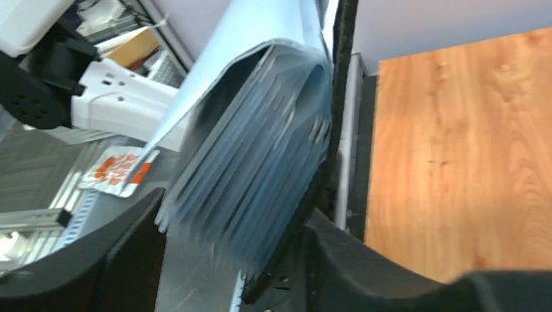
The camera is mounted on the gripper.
1. Depth check: which is nearer the camera, pixel (x=504, y=135) or pixel (x=92, y=260)? Answer in JSON.
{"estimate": "pixel (x=92, y=260)"}
2. Find the real distance, not the image one, between pixel (x=523, y=220) and pixel (x=22, y=201). (Unit: mm) Answer in JSON.
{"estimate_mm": 2653}
3. Distance of pixel (x=523, y=220) from the lens (mm)? Answer in JSON.
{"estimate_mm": 447}
